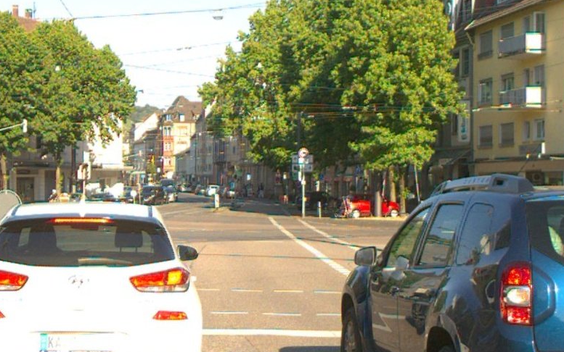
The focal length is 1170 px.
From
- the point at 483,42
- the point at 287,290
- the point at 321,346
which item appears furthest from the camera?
the point at 483,42

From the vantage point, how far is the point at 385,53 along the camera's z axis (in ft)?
224

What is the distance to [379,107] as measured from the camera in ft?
229

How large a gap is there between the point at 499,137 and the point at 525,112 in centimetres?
405

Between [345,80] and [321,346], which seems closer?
[321,346]

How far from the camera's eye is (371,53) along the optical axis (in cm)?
6708

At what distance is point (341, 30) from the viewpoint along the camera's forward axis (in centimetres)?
6800

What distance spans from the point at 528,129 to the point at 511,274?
62.9 meters

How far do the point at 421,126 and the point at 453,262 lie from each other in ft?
210

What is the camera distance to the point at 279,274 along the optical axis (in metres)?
24.0

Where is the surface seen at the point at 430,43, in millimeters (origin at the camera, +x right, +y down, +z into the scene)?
(8087, -7008, 66445)

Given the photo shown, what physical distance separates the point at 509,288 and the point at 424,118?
2479 inches

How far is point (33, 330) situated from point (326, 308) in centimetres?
876

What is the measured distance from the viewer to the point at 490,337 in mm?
6647

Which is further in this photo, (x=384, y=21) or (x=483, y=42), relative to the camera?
(x=483, y=42)

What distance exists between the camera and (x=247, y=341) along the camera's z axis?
41.6ft

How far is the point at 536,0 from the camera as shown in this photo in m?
64.9

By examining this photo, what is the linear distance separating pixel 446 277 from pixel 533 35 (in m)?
59.2

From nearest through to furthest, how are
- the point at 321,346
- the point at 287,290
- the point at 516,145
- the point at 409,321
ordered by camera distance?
the point at 409,321
the point at 321,346
the point at 287,290
the point at 516,145

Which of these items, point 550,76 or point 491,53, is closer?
point 550,76

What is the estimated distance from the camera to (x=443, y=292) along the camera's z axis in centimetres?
740

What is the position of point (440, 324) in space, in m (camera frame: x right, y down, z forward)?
(0.97, 0.87, 7.38)

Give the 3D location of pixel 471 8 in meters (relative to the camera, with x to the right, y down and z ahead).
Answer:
(12.12, -10.32, 78.07)
